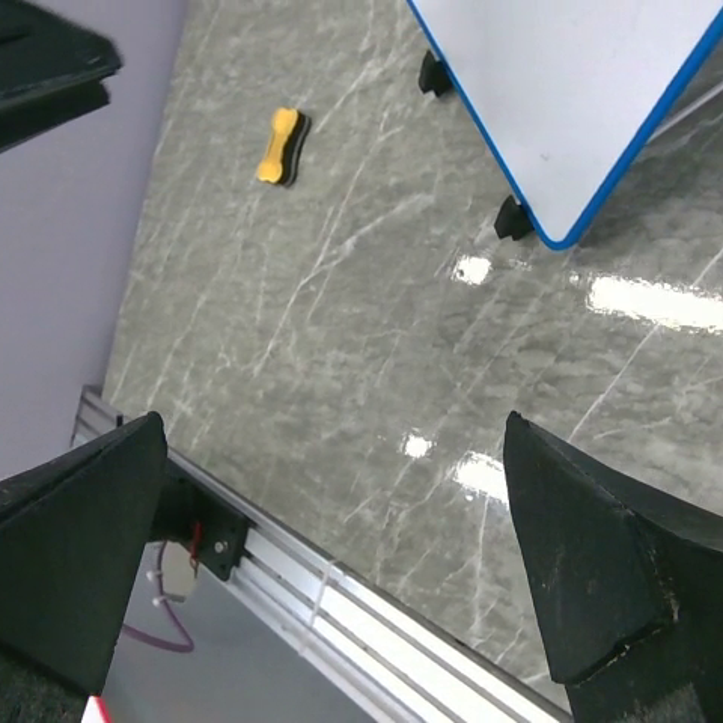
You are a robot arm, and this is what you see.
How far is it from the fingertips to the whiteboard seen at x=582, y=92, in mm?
Something like 273 mm.

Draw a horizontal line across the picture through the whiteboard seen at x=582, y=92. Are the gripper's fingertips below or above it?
The gripper's fingertips appear below the whiteboard seen at x=582, y=92 in the picture.

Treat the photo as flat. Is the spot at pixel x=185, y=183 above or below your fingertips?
In the photo, the spot at pixel x=185, y=183 is above the fingertips.

